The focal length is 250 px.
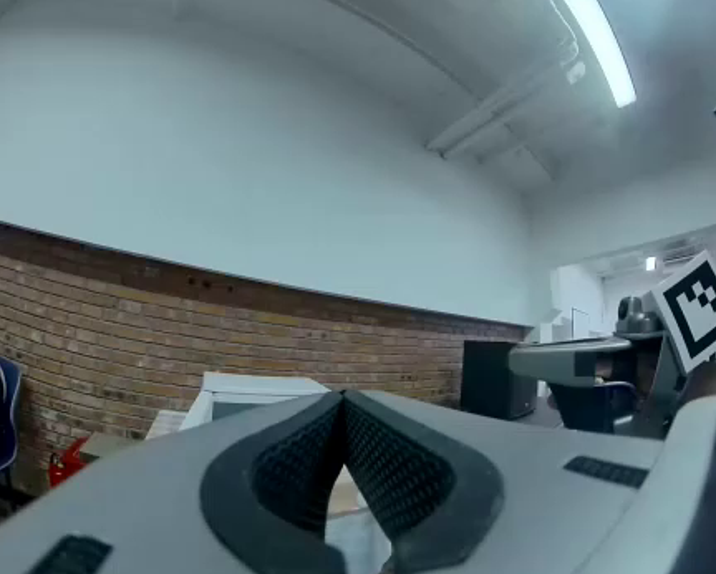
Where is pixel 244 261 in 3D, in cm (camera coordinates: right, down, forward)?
(-53.1, -11.8, 109.3)

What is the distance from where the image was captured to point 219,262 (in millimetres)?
1029

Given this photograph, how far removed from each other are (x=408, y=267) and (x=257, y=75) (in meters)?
1.61

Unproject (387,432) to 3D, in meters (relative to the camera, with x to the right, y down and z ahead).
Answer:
(0.011, 0.051, 0.082)

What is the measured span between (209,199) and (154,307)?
57.4 centimetres

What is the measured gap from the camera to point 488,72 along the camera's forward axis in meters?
1.58

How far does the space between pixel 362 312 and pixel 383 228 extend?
0.56 m

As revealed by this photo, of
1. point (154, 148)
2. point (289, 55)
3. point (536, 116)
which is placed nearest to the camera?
point (154, 148)

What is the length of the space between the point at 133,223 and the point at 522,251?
3.67 m

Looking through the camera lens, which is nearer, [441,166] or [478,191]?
[441,166]

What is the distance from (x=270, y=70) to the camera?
1254 mm

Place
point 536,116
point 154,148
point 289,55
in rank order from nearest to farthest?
point 154,148, point 289,55, point 536,116

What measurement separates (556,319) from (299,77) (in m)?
4.05

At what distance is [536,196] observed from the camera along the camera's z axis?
305.9cm

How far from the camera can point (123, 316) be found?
0.86 metres

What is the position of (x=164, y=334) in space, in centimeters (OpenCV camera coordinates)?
(-88.4, 23.1, 95.7)

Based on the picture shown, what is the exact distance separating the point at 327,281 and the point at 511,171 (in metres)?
2.88

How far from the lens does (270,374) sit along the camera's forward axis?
1.21m

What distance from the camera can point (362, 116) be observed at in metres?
1.63

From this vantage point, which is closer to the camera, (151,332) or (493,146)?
(151,332)

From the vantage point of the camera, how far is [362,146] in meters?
1.59

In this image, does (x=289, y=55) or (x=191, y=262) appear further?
(x=289, y=55)

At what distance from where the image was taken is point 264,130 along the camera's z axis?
120.2cm
